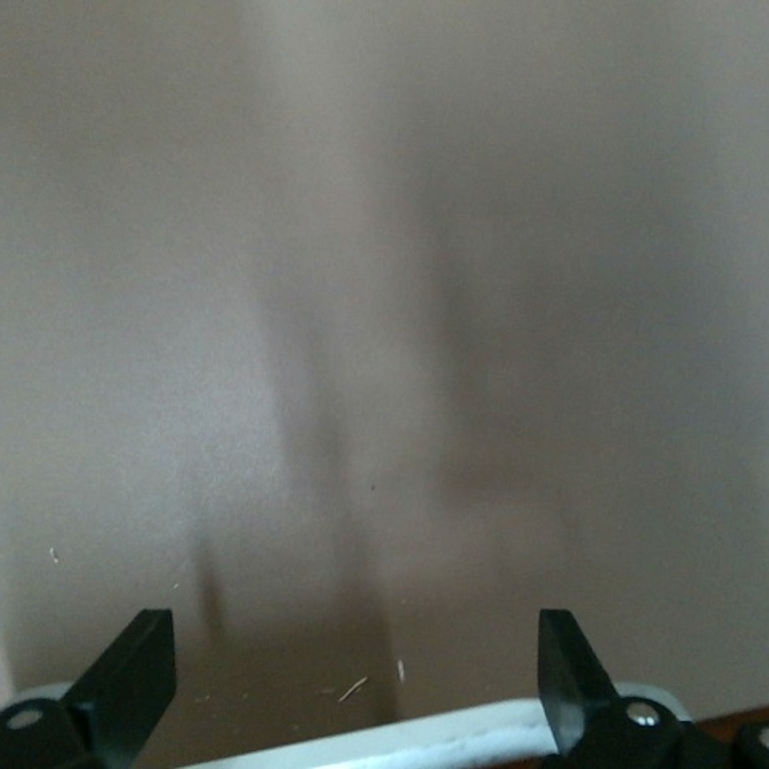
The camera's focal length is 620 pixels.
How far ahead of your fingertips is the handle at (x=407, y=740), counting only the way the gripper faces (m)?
about 0.023 meters
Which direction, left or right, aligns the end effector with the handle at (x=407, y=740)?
right
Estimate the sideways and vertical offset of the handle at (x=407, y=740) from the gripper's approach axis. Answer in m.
right 0.014 meters, then down 0.048 meters
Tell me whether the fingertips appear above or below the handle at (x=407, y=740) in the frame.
above
